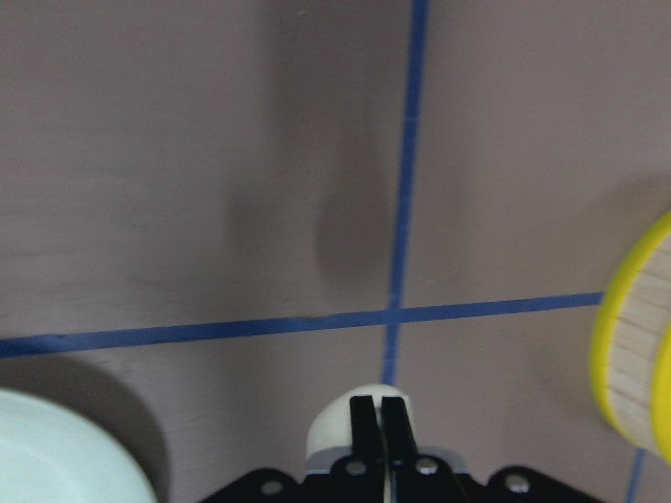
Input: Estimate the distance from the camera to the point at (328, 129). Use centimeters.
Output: 26.9 centimeters
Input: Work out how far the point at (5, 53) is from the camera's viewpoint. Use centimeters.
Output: 22.0 centimeters
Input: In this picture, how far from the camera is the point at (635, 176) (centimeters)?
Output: 33.5 centimeters
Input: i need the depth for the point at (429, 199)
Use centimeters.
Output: 29.7 centimeters
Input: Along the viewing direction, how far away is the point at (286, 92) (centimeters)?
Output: 25.8 centimeters
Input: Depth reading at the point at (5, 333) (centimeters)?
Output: 24.9 centimeters
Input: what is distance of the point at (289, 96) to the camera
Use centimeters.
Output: 25.9 centimeters
